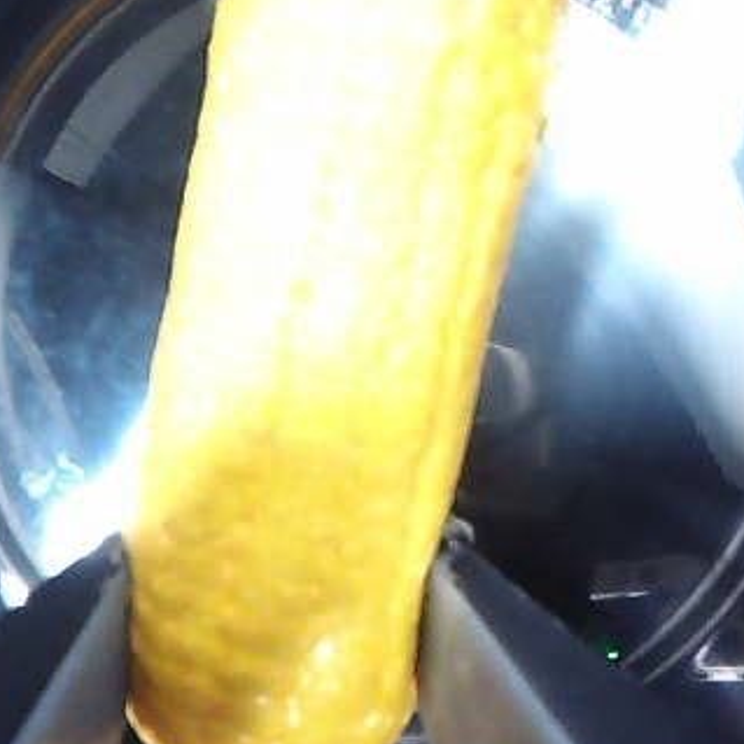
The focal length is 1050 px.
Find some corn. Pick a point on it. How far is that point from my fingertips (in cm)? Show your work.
Where the fingertips would meet: pixel (288, 554), depth ≈ 13.4 cm
Corn: pixel (339, 285), depth ≈ 10.7 cm
Forward = object depth - fingertip depth = 10.7 - 13.4 = -2.7 cm
Right of the fingertips ≈ 0.5 cm
Down from the fingertips ≈ -3.3 cm
Straight-line distance = √(forward² + right² + down²) = √((-2.7)² + 0.5² + (-3.3)²) = 4.3 cm
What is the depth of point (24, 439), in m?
0.19
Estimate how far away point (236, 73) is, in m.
0.11
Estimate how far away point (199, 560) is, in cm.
11.3
